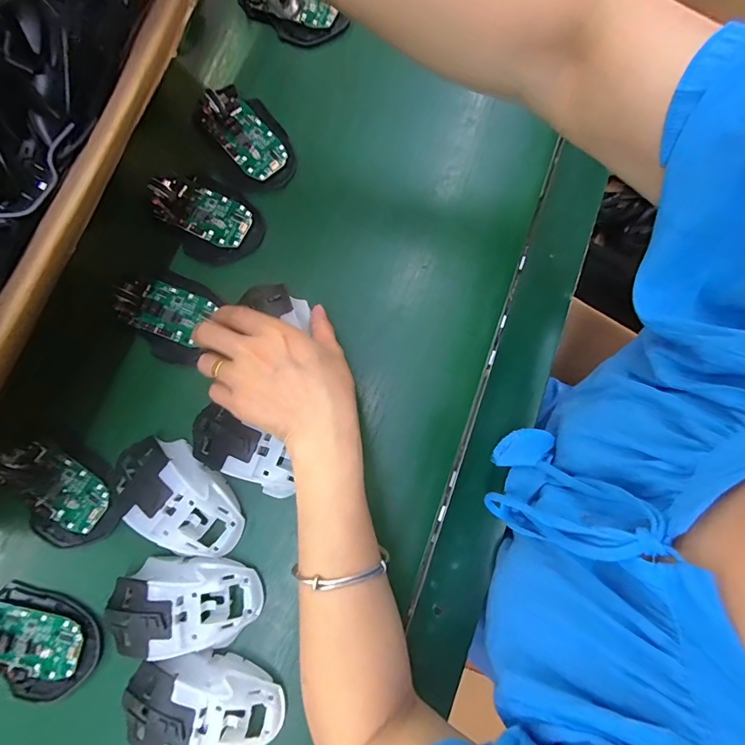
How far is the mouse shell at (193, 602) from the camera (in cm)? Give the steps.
Edges: (105, 609), (262, 608)
True size ≈ 11.9 cm
Apparent size = √((262 − 105)² + (609 − 608)²) = 157 px
Focal length ≈ 420 px
Depth = focal length × true size ÷ apparent size = 420 × 11.9 ÷ 157 = 31.8 cm
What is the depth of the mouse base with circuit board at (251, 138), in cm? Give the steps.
Edges: (207, 88), (272, 190)
True size ≈ 11.5 cm
Apparent size = √((272 − 207)² + (190 − 88)²) = 121 px
Depth = focal length × true size ÷ apparent size = 420 × 11.5 ÷ 121 = 39.9 cm
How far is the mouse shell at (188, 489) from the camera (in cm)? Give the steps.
Edges: (122, 518), (245, 518)
True size ≈ 9.8 cm
Apparent size = 245 − 122 = 123 px
Depth = focal length × true size ÷ apparent size = 420 × 9.8 ÷ 123 = 33.5 cm
